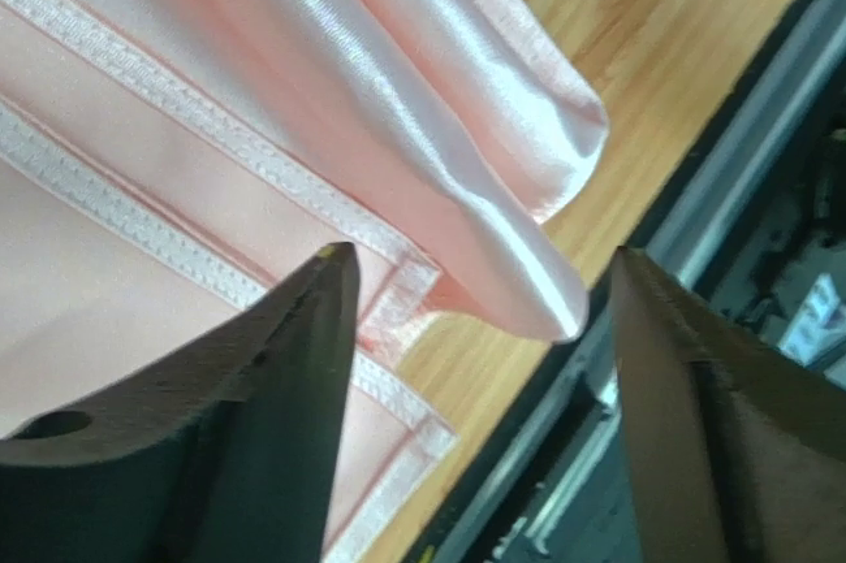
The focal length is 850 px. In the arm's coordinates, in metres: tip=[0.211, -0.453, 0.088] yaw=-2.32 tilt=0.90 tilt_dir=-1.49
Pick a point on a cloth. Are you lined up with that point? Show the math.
Cloth: pixel (91, 46)
Spot straight below the gripper: (287, 178)
Offset right in the image ≈ -0.041 m
Offset up in the image ≈ 0.035 m
Image right, in the arm's axes = (cos(yaw), sin(yaw)) = (cos(-2.32), sin(-2.32)) = (-0.681, -0.732)
Image up, in the arm's axes = (-sin(yaw), cos(yaw)) = (0.732, -0.681)
Move = offset right × image right + offset up × image up = -0.041 × (-0.681, -0.732) + 0.035 × (0.732, -0.681) = (0.054, 0.006) m
Goal = tip + move = (0.211, -0.453) + (0.054, 0.006) = (0.265, -0.447) m
Distance to move = √(0.054² + 0.006²) = 0.054 m
Lined up (within 0.02 m)? 0.054 ≥ 0.02, so no
